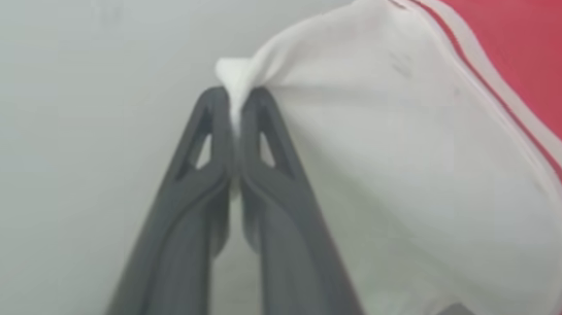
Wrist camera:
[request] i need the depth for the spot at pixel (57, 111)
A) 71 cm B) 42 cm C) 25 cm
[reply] B
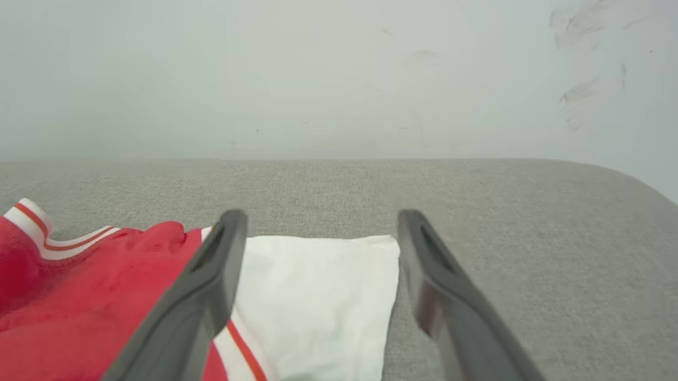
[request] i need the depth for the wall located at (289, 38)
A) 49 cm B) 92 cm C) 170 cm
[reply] A
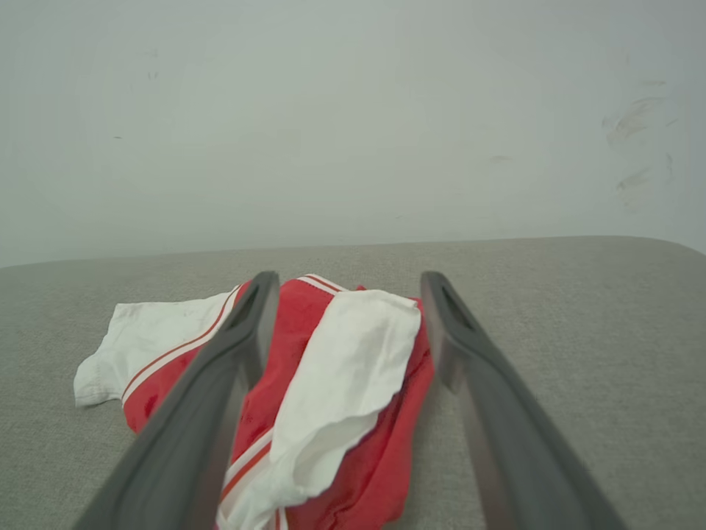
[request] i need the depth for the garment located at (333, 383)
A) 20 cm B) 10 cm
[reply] A
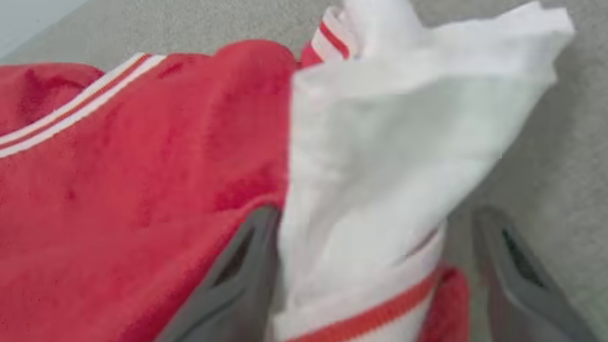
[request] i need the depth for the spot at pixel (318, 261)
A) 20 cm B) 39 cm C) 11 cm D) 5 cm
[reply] C
